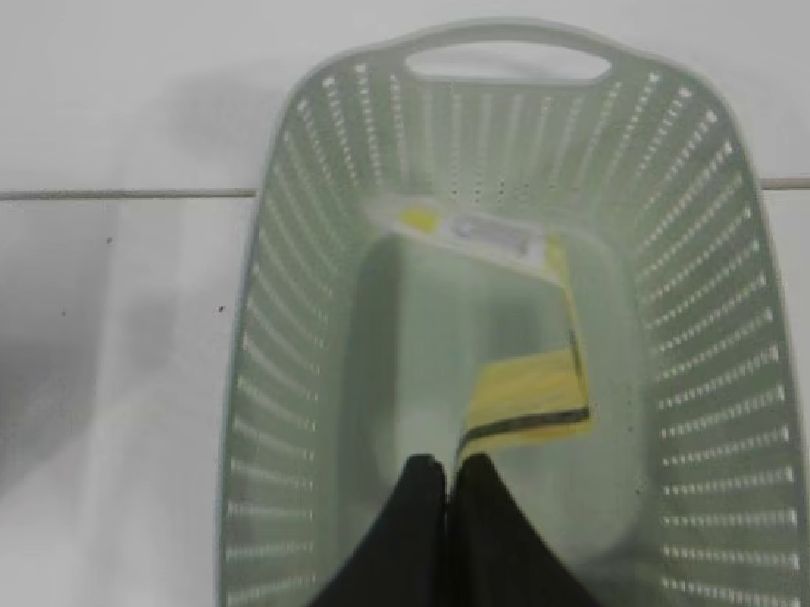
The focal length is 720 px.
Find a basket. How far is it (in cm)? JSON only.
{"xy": [674, 510], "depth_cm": 26.1}
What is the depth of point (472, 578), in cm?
8.4
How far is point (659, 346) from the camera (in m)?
0.282
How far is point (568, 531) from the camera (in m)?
0.272
